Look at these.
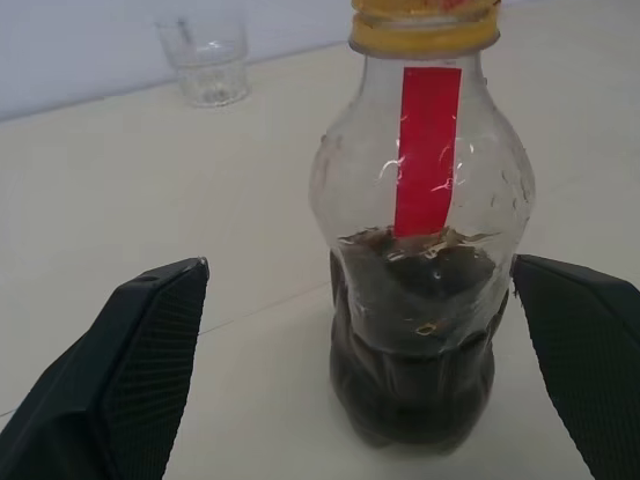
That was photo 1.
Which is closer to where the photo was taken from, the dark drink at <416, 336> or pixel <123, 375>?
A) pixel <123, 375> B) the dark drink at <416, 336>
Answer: A)
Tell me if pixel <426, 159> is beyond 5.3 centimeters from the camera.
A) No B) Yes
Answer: B)
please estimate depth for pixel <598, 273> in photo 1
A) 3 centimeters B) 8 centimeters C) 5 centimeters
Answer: B)
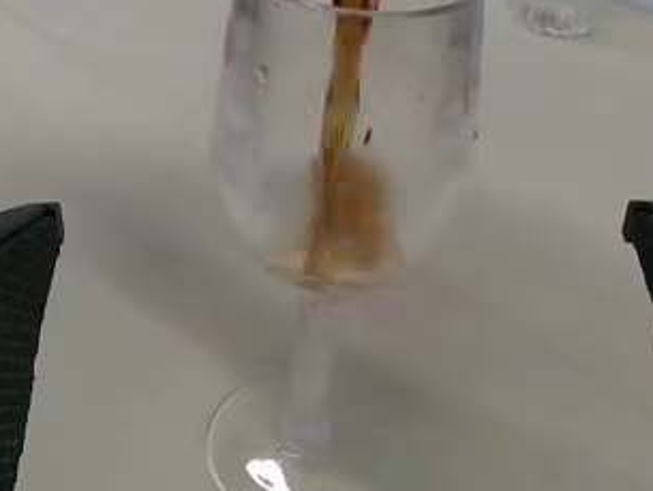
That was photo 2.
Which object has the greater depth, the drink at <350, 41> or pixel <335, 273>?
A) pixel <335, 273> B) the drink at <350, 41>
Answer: A)
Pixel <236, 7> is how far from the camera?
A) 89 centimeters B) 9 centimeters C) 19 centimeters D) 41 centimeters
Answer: C)
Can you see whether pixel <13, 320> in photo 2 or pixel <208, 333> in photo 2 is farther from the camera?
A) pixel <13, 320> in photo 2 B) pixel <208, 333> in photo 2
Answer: B)
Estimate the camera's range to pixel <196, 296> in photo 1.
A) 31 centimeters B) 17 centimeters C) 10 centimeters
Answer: C)
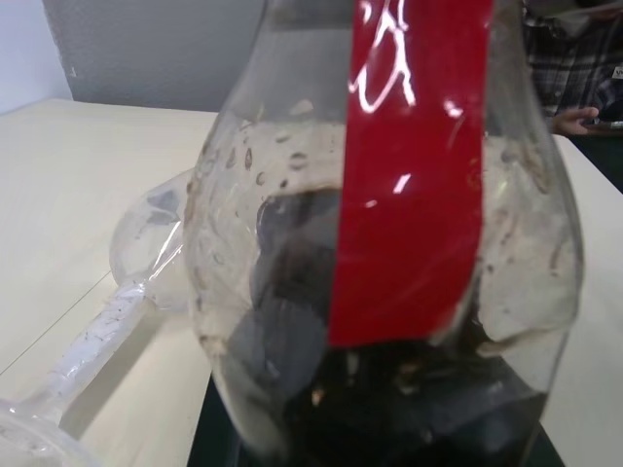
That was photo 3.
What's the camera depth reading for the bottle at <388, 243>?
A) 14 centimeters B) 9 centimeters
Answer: B)
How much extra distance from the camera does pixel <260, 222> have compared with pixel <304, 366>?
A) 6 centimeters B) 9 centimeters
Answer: A)
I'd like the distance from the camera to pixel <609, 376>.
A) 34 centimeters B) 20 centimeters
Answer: B)
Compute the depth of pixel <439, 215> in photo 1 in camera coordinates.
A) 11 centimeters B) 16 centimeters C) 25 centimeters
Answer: A)
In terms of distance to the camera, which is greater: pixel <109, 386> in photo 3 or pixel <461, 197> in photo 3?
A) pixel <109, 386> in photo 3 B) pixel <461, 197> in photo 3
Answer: A)
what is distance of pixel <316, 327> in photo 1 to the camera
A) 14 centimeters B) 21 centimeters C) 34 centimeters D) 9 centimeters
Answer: B)
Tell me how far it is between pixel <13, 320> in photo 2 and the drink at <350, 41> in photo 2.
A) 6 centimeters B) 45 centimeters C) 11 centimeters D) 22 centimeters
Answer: C)
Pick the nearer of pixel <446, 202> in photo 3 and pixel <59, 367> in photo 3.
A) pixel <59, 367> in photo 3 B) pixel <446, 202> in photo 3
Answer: B)
